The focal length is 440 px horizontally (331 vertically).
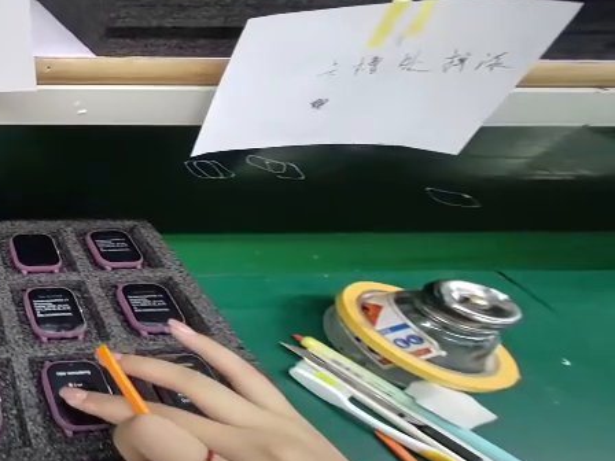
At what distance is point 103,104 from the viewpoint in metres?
0.227

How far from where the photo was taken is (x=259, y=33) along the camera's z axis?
23.1 centimetres

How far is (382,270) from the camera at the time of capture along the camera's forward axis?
0.570m

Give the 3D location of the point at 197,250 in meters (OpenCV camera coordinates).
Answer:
(-0.075, 0.031, 0.489)

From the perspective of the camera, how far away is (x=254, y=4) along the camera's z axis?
0.750 feet

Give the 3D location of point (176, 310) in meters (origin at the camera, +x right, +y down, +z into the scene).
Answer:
(-0.070, 0.081, 0.363)

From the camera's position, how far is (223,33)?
0.236 meters

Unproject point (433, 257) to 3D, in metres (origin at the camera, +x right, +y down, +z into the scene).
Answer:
(0.104, 0.031, 0.628)

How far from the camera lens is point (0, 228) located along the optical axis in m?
0.335

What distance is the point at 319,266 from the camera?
53.9 cm

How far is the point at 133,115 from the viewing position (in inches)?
9.60

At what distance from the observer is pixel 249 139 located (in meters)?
0.287
